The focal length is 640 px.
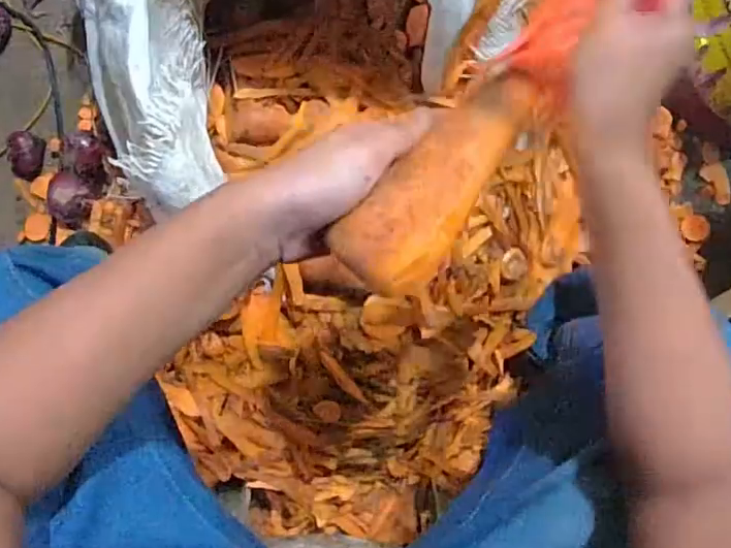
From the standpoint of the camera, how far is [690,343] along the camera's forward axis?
0.991 feet

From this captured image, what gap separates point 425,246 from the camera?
30.1 cm

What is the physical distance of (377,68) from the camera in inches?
25.90

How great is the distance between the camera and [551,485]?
0.40m

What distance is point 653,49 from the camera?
287 mm

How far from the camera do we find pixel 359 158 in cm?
30.0

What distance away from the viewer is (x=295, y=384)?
63.4 centimetres

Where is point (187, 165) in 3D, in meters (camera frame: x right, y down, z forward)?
(-0.169, -0.100, 0.582)

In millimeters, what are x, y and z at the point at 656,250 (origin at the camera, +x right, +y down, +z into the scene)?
(151, -8, 308)

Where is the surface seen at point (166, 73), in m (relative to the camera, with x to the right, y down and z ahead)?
(-0.198, -0.193, 0.584)

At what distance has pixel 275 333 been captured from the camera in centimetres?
61.6

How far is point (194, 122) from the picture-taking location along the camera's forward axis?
60.5 cm
